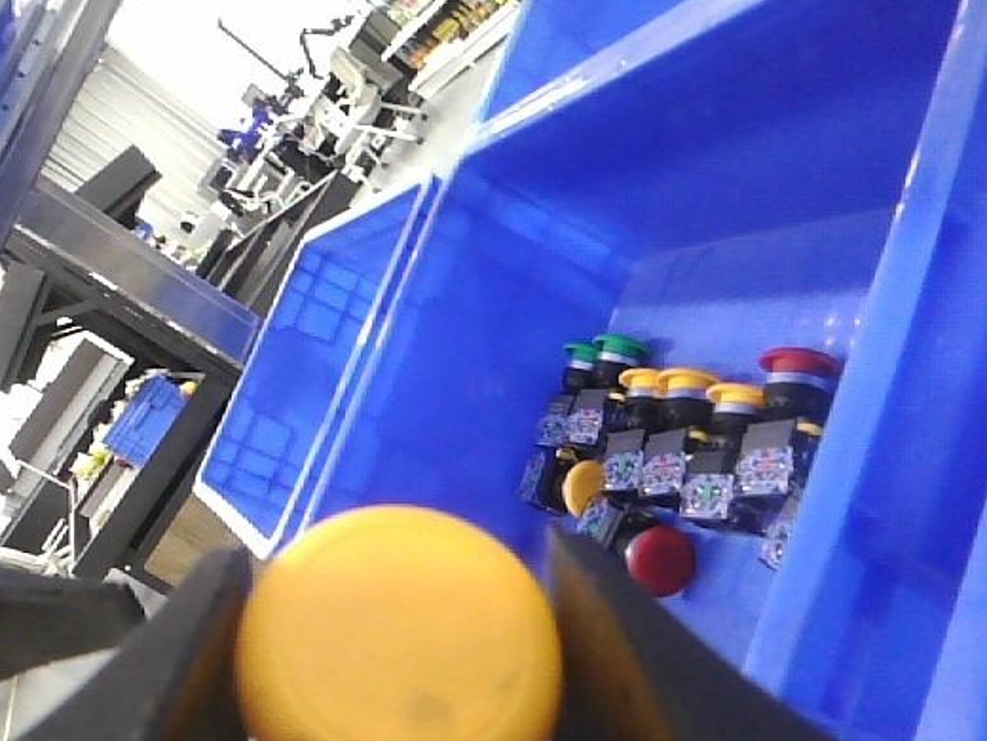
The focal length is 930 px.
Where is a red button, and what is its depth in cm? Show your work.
Pixel: (659, 555)
Endpoints: (638, 534), (687, 583)
Apparent size = √((687 − 638)² + (583 − 534)²) = 69 px
Actual size ≈ 3.6 cm
Depth = focal length × actual size / apparent size = 930 × 3.6 / 69 = 48.5 cm
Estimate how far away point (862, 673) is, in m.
0.238
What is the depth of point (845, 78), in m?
0.402
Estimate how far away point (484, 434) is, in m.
0.654
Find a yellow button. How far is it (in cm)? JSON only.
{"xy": [397, 650], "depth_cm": 10.5}
